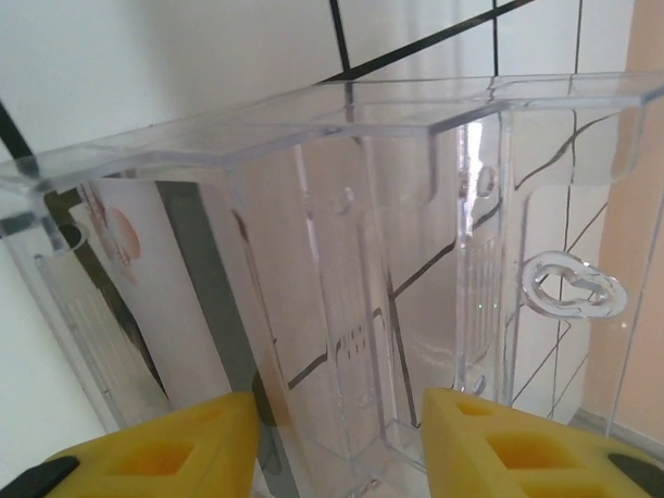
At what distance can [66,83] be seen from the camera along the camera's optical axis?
95mm

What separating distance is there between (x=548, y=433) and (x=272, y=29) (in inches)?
4.78

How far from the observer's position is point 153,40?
0.105 meters

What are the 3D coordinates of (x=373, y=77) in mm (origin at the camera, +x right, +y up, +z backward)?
(15, 63, -158)

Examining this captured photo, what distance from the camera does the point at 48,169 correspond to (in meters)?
0.094

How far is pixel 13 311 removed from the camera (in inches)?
3.86

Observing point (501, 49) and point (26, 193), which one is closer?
point (26, 193)

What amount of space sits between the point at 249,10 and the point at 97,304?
0.294 ft

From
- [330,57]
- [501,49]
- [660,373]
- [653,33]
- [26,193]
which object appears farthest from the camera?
[660,373]

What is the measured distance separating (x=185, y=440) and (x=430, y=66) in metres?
0.165

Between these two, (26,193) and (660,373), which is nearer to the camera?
(26,193)

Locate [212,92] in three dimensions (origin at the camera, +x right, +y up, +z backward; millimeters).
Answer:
(-33, 43, -118)

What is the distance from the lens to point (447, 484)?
0.244 feet

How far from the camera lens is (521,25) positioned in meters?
0.217

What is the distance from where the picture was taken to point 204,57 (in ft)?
0.374

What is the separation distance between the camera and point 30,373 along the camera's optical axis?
0.104m

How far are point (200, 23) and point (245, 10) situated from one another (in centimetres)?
1.4

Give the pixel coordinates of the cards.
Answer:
[189,303]
